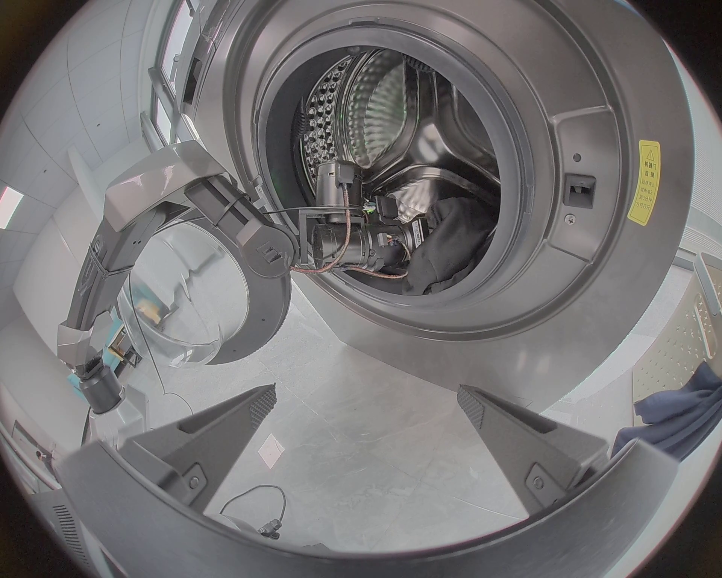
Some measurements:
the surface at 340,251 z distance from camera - 21 centimetres
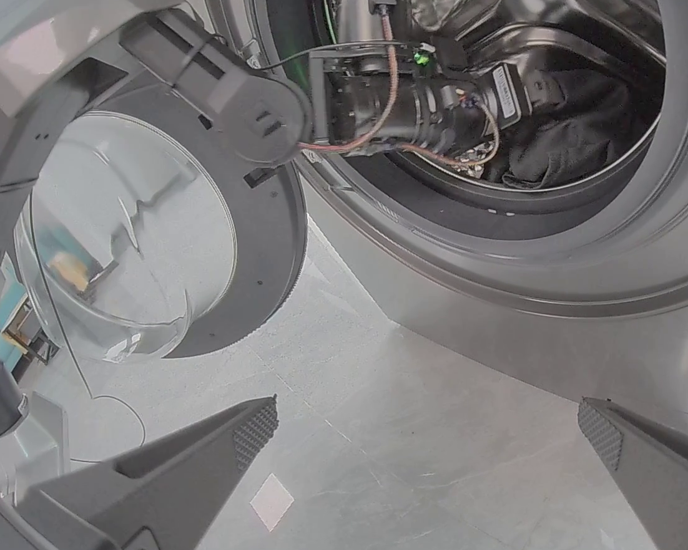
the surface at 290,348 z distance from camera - 80 centimetres
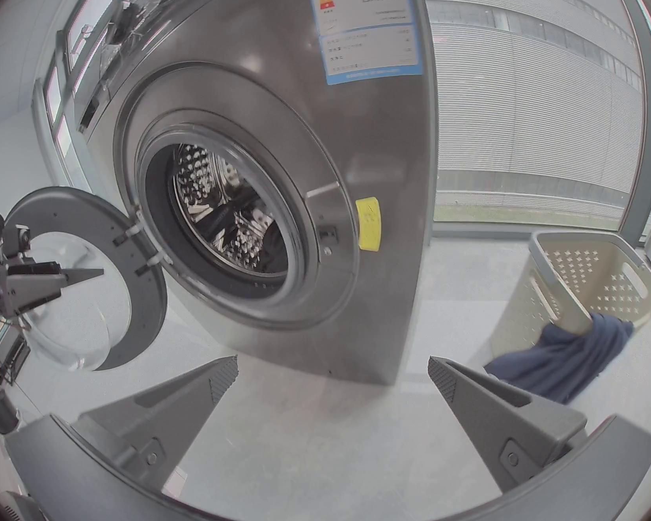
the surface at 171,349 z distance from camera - 67 centimetres
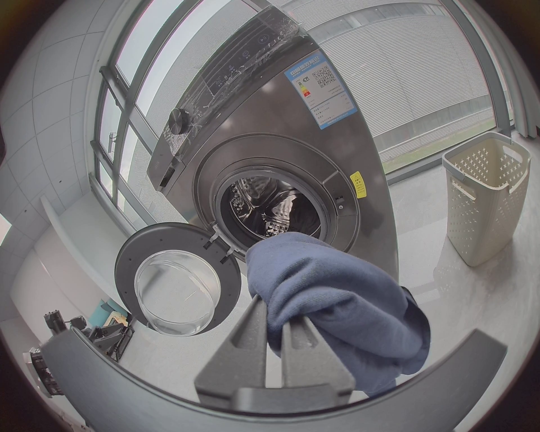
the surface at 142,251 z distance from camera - 36 centimetres
